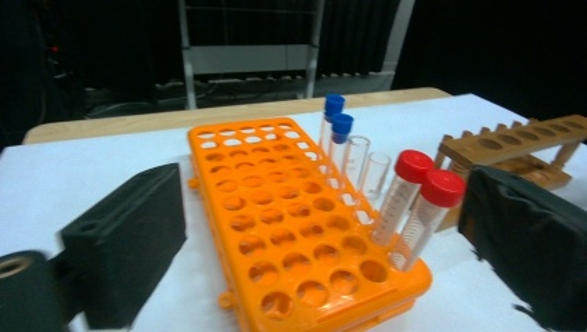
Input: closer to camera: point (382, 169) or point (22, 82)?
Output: point (382, 169)
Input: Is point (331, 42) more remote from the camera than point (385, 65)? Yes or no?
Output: no
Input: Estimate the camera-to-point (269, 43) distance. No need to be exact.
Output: approx. 2.1 m
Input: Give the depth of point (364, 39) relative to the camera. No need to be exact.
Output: approx. 2.5 m
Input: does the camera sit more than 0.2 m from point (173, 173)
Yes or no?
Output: no
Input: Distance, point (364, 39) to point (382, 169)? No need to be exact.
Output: approx. 2.5 m
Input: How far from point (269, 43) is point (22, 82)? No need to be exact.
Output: approx. 1.4 m
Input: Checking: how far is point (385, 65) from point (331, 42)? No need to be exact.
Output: approx. 0.7 m
